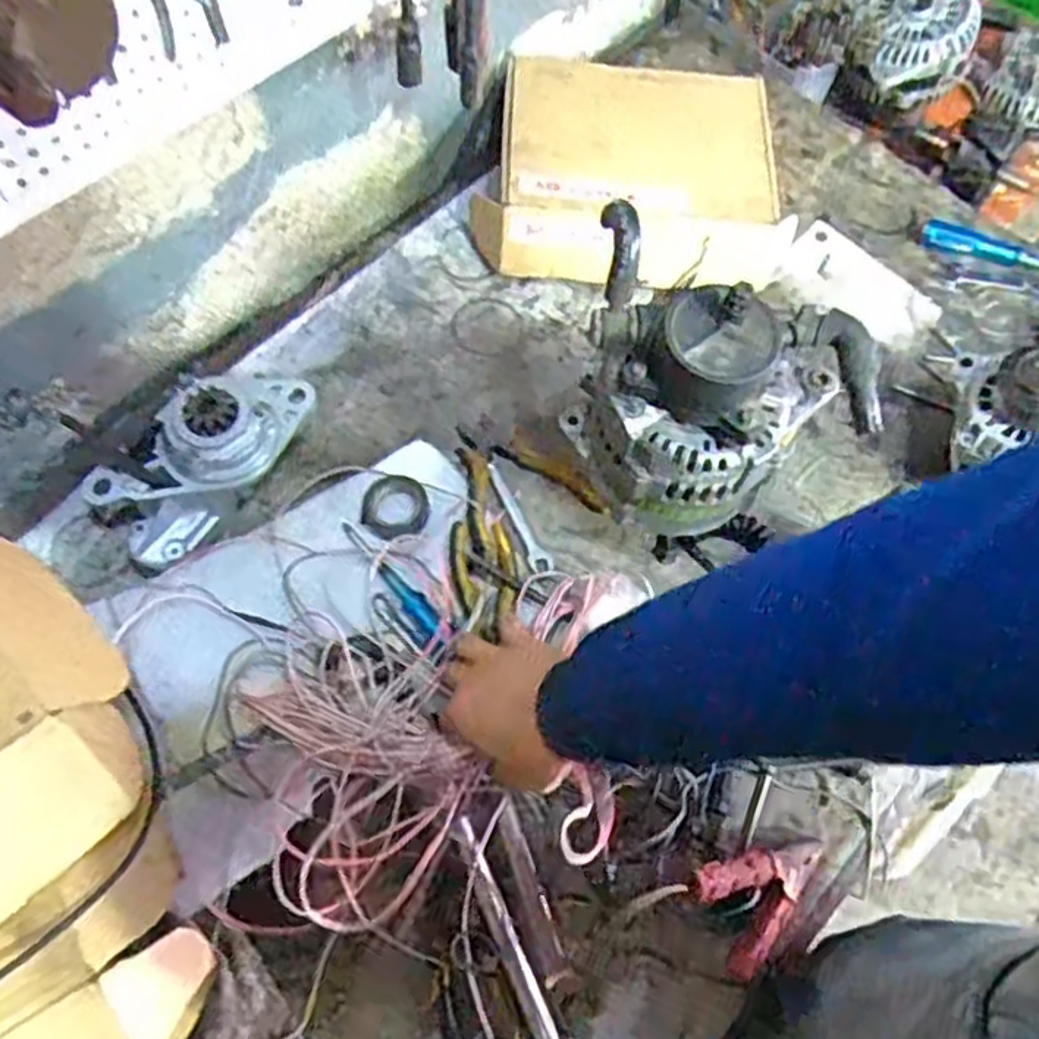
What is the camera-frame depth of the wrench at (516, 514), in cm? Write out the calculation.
Opposite edges: (493, 461), (543, 573)
Real size parallel to the image plane ≈ 10.7 cm
Apparent size = √((543 − 493)² + (573 − 461)²) = 123 px
Focal length ≈ 890 px
Distance = focal length × real size ÷ apparent size = 890 × 10.7 ÷ 123 = 77.4 cm
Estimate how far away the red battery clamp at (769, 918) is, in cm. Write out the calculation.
Opposite edges: (806, 840), (739, 981)
Real size parallel to the image plane ≈ 11.3 cm
Apparent size = √((806 − 739)² + (981 − 840)²) = 156 px
Distance = focal length × real size ÷ apparent size = 890 × 11.3 ÷ 156 = 64.5 cm
